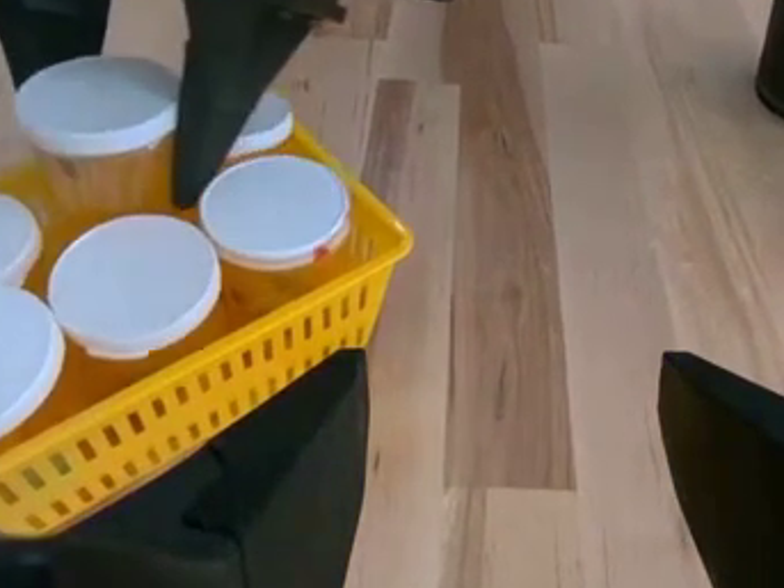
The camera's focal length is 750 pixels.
how far to strafe and how far to raise or lower to aim at the basket near (170, 419)

Depth aside, aligning with the basket near (170, 419) needs a move of 91mm left and 62mm down.

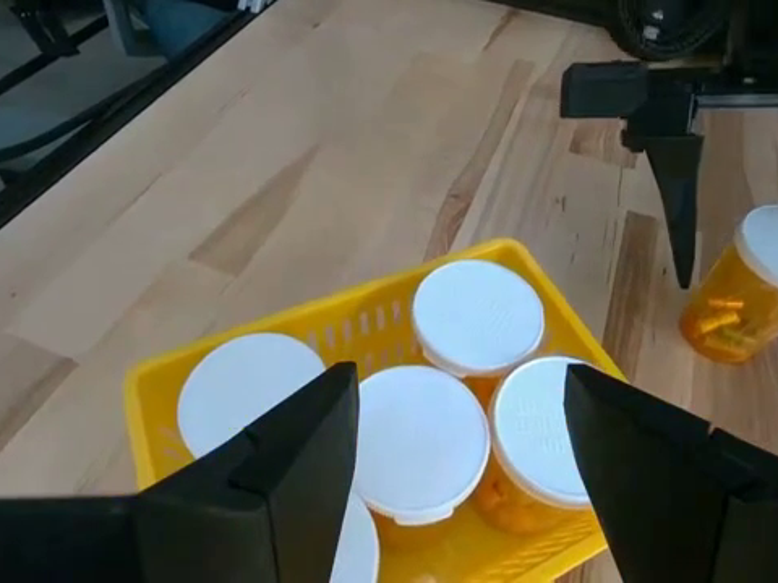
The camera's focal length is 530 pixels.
how far to strafe and how far to raise or lower to aim at the basket near (158, 389)

Depth aside, aligning with the basket near (158, 389) needs a move of 96mm left and 34mm down.

